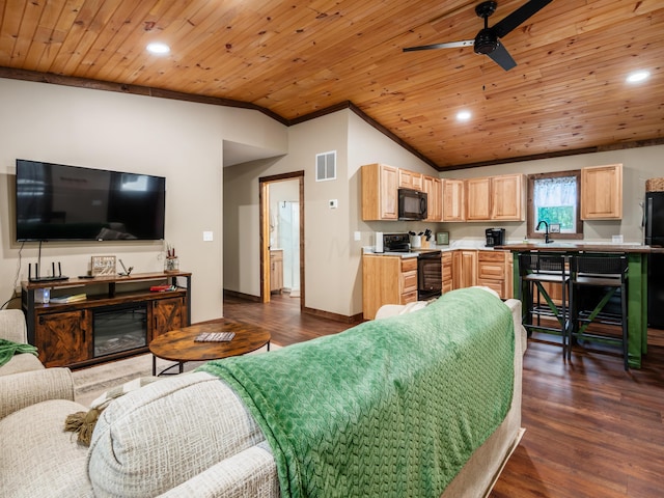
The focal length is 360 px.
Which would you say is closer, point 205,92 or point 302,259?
point 205,92

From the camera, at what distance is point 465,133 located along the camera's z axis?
5535 mm

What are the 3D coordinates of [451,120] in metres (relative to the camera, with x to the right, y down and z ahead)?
(1.71, -1.83, 5.17)

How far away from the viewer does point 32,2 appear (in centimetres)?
246

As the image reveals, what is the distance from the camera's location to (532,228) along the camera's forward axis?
6.25 m

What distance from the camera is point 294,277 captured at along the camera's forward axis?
301 inches

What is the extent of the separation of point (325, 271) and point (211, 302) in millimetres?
1612

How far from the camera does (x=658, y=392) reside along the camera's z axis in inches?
108

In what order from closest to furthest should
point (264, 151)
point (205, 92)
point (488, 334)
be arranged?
1. point (488, 334)
2. point (205, 92)
3. point (264, 151)

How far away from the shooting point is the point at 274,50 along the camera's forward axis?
3.48m

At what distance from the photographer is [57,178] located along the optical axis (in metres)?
3.43

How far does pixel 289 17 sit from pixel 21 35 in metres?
2.10

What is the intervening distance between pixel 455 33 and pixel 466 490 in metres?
3.60

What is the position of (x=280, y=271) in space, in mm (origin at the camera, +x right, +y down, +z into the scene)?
(-1003, 435, 7066)

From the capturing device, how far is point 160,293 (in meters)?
3.80

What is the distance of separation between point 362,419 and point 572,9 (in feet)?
12.4

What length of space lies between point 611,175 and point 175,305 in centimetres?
606

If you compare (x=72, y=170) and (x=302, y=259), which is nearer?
(x=72, y=170)

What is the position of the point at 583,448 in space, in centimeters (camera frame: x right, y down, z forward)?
(145, 115, 208)

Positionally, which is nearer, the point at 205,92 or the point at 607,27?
the point at 607,27

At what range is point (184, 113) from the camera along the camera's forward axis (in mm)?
4449

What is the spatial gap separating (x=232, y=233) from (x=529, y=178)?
5.33 metres

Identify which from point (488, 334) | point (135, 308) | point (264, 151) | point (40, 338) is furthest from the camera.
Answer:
point (264, 151)
